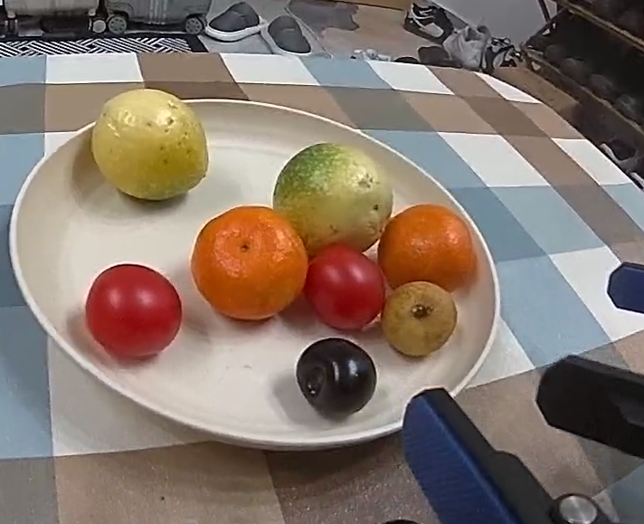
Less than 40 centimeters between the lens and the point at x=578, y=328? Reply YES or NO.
YES
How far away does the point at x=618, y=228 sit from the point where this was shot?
35.9 centimeters
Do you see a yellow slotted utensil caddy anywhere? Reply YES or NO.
NO
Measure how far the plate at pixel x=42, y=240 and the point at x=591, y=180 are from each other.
39.2 centimeters
